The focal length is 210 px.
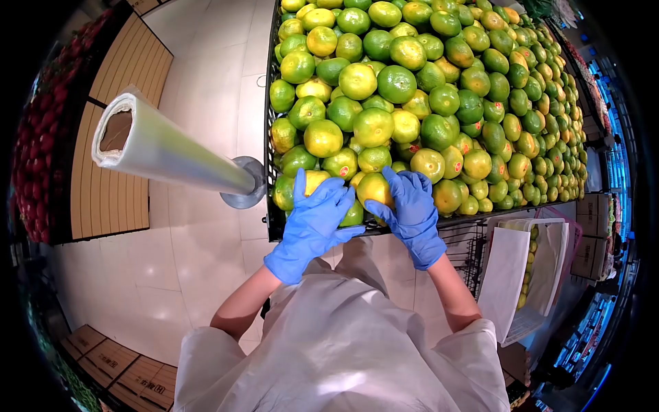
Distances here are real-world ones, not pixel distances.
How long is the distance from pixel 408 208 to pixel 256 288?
26.3cm

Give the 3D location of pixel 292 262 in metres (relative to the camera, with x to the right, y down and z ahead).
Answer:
(-0.053, 0.077, 0.303)

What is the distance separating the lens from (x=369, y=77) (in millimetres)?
280

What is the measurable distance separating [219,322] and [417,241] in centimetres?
35.5

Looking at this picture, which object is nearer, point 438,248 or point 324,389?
point 324,389

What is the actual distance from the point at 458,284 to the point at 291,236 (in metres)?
0.28

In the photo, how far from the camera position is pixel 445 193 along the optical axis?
353 millimetres

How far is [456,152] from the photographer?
0.34 metres

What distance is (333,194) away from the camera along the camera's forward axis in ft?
1.02

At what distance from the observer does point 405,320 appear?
0.34 meters

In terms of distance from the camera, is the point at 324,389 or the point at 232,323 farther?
the point at 232,323

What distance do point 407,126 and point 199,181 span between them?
1.040 feet

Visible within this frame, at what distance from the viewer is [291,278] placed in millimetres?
312

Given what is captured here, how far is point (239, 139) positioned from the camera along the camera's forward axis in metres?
1.28

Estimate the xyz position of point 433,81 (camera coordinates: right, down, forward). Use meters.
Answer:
(0.188, -0.231, 0.291)

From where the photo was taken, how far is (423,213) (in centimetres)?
28.5

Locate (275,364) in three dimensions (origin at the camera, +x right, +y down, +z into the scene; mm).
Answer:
(-55, 161, 172)

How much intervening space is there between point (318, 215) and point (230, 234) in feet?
3.90

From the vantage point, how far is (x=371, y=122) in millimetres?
292

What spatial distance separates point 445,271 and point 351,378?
218 millimetres
